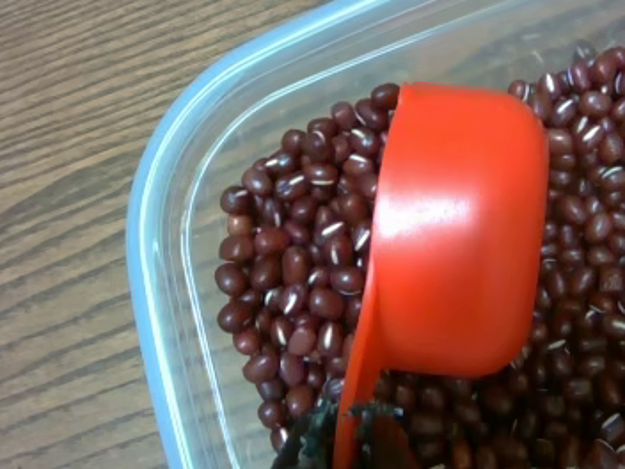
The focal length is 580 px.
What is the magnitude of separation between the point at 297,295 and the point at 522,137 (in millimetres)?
60

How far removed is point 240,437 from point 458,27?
0.145 metres

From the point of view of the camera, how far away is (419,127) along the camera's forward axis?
0.104 m

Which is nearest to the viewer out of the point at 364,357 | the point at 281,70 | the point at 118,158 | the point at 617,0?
the point at 364,357

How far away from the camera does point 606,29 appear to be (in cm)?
16.9

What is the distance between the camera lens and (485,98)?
0.354 ft

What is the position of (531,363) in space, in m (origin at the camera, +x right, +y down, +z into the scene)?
(0.048, 0.028, 0.122)

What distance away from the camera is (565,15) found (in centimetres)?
17.3

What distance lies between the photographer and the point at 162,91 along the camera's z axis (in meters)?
0.206

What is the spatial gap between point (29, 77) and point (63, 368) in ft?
0.353

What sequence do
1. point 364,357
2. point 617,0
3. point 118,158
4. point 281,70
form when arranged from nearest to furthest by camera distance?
point 364,357 < point 281,70 < point 617,0 < point 118,158

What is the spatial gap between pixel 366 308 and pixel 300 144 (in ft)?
0.173

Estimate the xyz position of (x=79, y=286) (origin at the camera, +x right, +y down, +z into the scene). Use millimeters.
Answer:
(-78, 17, 200)

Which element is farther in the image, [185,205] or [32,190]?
[32,190]

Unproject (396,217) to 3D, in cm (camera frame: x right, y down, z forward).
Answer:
(1.5, -0.3, 9.9)

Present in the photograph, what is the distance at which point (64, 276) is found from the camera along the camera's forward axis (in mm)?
202

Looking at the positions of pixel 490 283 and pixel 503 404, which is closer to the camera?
pixel 490 283

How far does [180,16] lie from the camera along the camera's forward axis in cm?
21.0

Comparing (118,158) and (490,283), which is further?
(118,158)

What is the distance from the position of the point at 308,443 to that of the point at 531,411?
6.5cm

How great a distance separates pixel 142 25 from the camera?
0.699 feet

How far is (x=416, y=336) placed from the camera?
0.102 meters

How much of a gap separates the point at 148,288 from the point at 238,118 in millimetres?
38
